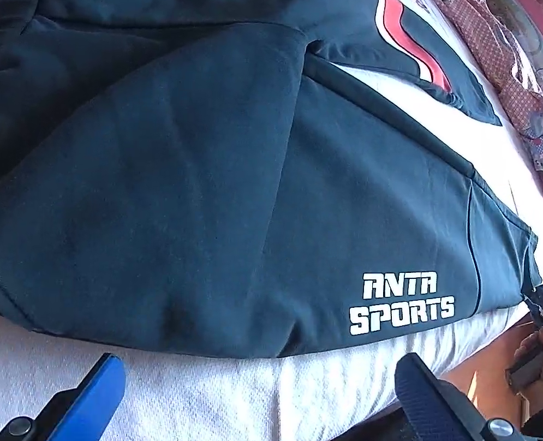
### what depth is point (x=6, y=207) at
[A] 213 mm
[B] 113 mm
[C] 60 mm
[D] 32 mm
B

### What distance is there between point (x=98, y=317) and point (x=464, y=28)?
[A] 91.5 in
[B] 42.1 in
B

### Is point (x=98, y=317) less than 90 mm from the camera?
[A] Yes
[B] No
B

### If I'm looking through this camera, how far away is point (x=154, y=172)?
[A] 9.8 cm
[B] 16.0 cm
B

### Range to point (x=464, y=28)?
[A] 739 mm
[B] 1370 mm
A

